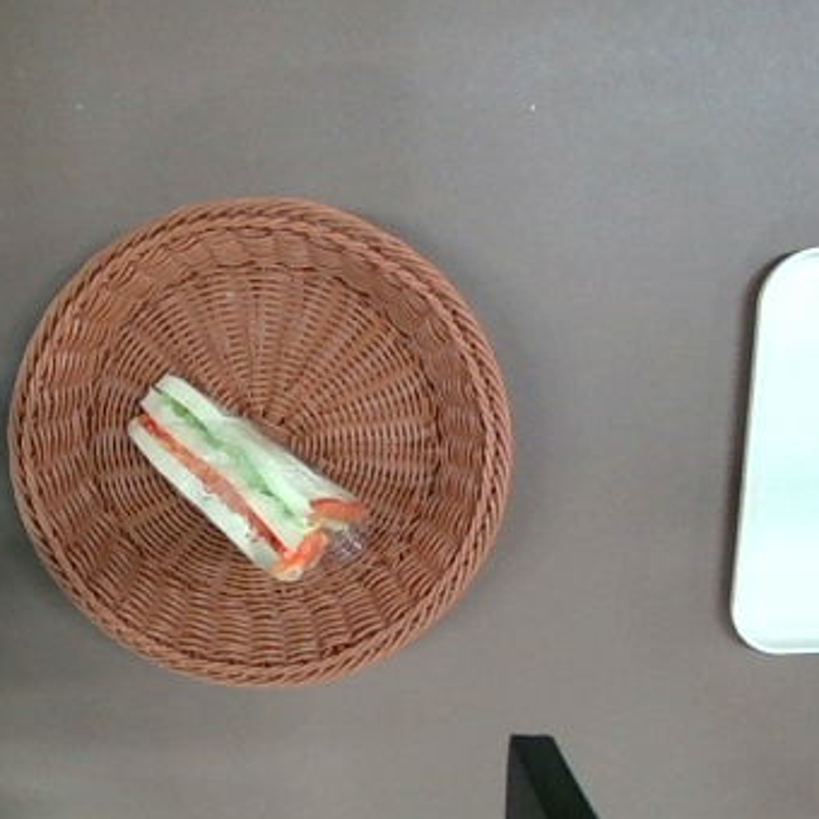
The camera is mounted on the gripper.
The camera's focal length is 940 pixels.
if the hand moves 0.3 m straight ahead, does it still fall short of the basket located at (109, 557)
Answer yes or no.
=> Yes.
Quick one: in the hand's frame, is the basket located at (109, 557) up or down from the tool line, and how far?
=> 0.087 m down.
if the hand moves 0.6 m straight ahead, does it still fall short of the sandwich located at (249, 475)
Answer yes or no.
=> No.
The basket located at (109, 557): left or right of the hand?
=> Left.
